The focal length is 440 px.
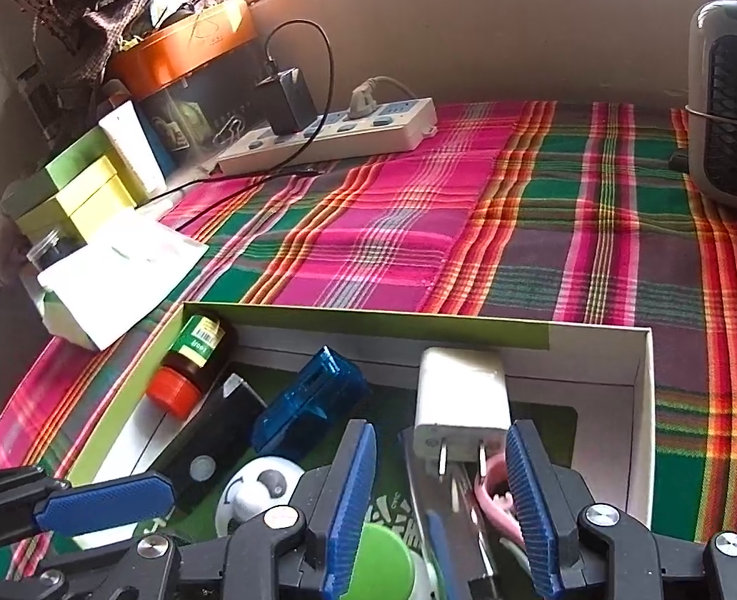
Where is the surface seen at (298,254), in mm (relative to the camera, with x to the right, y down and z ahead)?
(-49, -32, 305)

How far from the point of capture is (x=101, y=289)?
318mm

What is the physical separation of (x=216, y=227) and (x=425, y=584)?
36.0 cm

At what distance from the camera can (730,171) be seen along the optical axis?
0.184m

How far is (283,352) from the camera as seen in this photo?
0.229 meters

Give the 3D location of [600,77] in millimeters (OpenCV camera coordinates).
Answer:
(230, -237, 368)

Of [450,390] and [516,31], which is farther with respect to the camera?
[516,31]

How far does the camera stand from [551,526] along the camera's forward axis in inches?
2.73

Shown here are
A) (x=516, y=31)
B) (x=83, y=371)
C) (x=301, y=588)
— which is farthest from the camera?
(x=516, y=31)

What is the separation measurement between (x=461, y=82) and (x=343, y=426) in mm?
441

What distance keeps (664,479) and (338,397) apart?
5.10 inches

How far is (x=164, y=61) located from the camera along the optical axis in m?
0.493

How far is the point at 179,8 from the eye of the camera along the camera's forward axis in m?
0.484

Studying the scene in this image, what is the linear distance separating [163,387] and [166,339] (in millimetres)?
37

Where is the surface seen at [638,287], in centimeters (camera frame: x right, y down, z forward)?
(13.3, -0.8, 18.9)

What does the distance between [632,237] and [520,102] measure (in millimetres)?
255

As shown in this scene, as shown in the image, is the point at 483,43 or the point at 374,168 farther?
the point at 483,43

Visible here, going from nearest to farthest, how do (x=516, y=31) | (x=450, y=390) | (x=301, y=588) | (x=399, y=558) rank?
(x=301, y=588) < (x=399, y=558) < (x=450, y=390) < (x=516, y=31)

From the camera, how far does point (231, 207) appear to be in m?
0.428

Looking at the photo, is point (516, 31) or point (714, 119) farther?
point (516, 31)

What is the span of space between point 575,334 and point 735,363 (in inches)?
3.26

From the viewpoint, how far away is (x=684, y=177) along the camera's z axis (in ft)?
0.793

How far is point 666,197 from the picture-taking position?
0.231 meters
